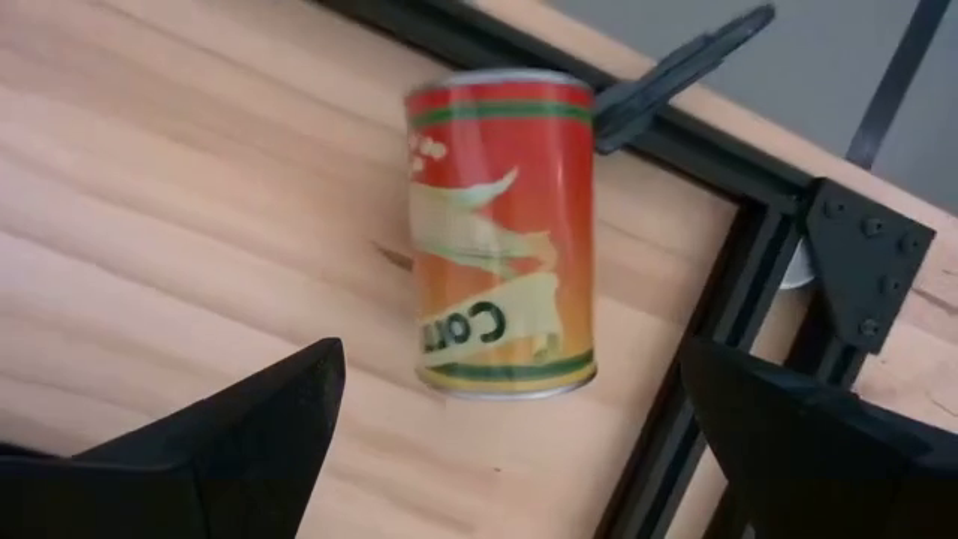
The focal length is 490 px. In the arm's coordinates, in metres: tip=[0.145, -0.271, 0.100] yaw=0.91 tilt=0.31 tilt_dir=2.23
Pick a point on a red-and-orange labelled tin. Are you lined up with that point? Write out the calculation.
Red-and-orange labelled tin: pixel (502, 237)
Where the gripper would land: (500, 329)
Offset right in the image: about 0.000 m
Offset up in the image: about 0.028 m
Image right, in the arm's axes = (cos(yaw), sin(yaw)) = (cos(0.91), sin(0.91)) = (0.614, 0.790)
Image up, in the arm's axes = (-sin(yaw), cos(yaw)) = (-0.790, 0.614)
Move = offset right * image right + offset up * image up = 0.000 * (0.614, 0.790) + 0.028 * (-0.790, 0.614) = (-0.022, 0.017) m
Target = tip + move = (0.145, -0.271) + (-0.022, 0.017) = (0.123, -0.254) m
Length of the move = sqrt((-0.022)^2 + 0.017^2) = 0.028 m
Lined up (within 0.02 m)? 0.028 >= 0.02, so no
